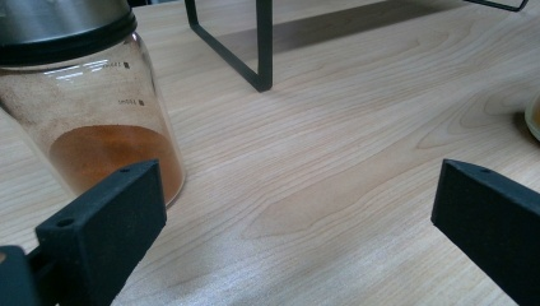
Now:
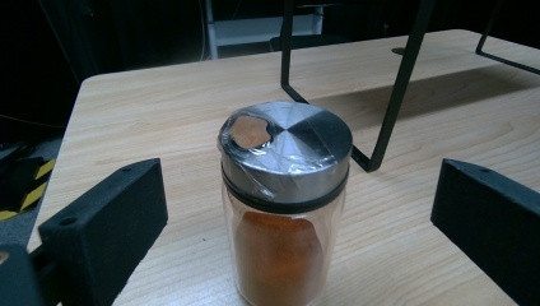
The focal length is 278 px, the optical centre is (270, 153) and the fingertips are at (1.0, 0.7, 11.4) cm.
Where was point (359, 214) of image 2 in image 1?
[239, 129]
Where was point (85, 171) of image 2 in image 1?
out of view
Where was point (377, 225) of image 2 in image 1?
[257, 136]
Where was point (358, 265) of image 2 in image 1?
[225, 173]
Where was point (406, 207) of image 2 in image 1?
[293, 117]
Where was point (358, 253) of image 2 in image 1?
[228, 162]
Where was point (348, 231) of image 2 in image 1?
[222, 144]
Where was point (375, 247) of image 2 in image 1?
[248, 156]
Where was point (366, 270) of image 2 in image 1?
[232, 177]
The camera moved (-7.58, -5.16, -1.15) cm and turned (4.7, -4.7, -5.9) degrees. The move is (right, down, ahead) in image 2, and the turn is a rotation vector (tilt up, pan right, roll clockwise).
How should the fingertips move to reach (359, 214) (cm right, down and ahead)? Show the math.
In image 1: (239, 129)
Lens distortion: small
Corrected for the turn = (239, 129) rotated by (-4.7, 4.7, 5.9) degrees = (263, 150)
Disparity in x = 263 - 359 = -96 px
Pixels from centre = 263 - 270 = -7 px
Depth = (focal length × move right - pixels from centre × move ahead) / disparity = (278 × (-7.58) - (-7) × (-1.15)) / (-96) = (-2107.24 - 8.05) / (-96) = -2115.29 / (-96) = 22.0 cm
Right of the camera = (x - centre x) × depth / focal length = (359 - 270) × 22.0 / 278 = 7.0 cm
Down from the camera = (y - centre y) × depth / focal length = (214 - 153) × 22.0 / 278 = 4.8 cm
Offset = (right, down, depth) - fingertips = (7.0, 4.8, 22.0) - (1.0, 0.7, 11.4) = (6.0, 4.1, 10.6) cm
If I closed now, would that point be between the fingertips? no
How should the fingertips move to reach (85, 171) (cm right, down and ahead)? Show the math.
In image 1: out of view, so can't triangulate
Depth ≈ 25.7 cm
Right of the camera = (x - centre x) × depth / focal length = (85 - 270) × 25.7 / 278 = -17.1 cm
Down from the camera = (y - centre y) × depth / focal length = (171 - 153) × 25.7 / 278 = 1.7 cm
Offset = (right, down, depth) - fingertips = (-17.1, 1.7, 25.7) - (1.0, 0.7, 11.4) = (-18.1, 1.0, 14.3) cm
If I closed now, would that point be between the fingertips? no
